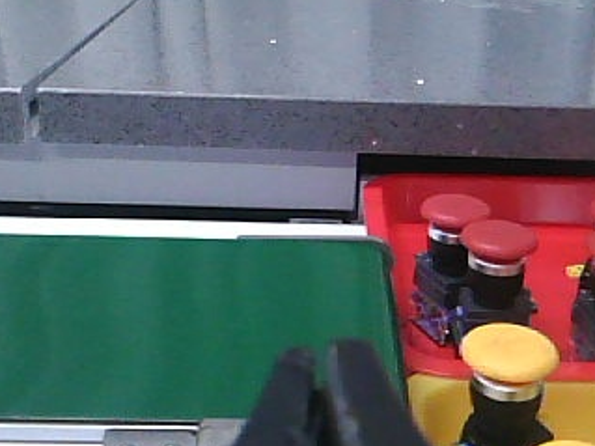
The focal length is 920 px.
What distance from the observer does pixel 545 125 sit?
2.008 ft

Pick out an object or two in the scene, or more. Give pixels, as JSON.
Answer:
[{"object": "yellow tray", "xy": [433, 417]}]

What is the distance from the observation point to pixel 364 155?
654 millimetres

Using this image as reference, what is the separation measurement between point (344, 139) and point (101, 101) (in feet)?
0.54

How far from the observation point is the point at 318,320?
0.40 meters

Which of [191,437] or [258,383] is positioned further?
[258,383]

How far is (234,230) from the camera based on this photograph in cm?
64.6

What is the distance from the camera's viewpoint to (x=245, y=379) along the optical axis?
359 millimetres

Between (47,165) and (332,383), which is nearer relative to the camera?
(332,383)

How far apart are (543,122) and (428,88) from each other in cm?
8.3

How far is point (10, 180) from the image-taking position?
0.66 meters

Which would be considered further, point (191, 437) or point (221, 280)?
point (221, 280)

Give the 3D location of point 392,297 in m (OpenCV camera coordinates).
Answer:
(0.044, 0.034, 0.428)

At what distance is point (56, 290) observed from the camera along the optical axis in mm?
421

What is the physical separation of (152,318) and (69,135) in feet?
0.88

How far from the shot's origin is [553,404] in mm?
427

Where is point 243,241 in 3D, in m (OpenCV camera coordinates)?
(-0.027, 0.009, 0.469)

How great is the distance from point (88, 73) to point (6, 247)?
0.23 m
